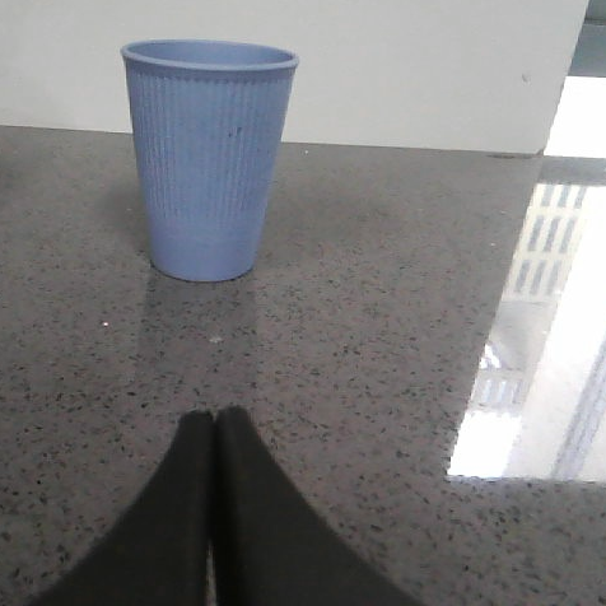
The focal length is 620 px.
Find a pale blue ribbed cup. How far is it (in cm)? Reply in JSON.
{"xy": [206, 99], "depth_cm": 25.4}
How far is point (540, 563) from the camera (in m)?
0.180
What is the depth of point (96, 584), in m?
0.064
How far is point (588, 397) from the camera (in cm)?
25.0
